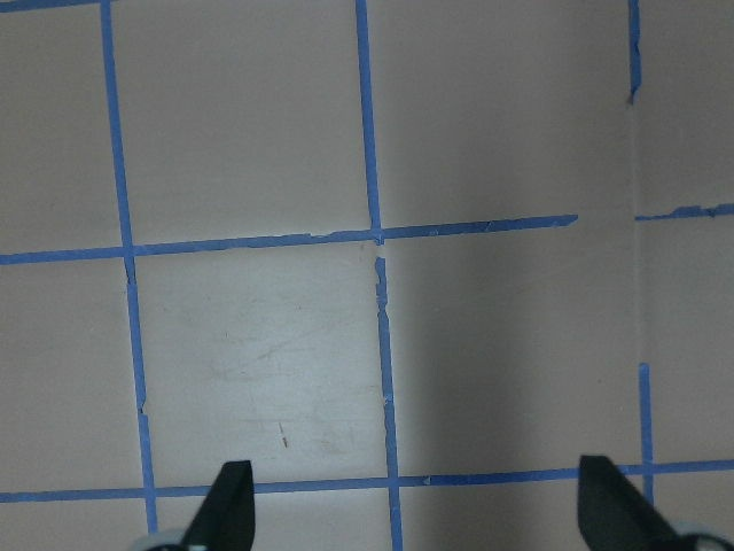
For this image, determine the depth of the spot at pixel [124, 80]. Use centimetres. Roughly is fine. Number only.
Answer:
50
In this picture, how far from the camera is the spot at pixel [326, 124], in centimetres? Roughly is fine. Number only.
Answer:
50
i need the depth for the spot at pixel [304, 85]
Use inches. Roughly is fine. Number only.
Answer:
19
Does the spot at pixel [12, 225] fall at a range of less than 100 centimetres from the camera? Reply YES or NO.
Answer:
YES
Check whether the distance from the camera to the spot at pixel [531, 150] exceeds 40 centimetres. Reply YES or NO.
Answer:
YES
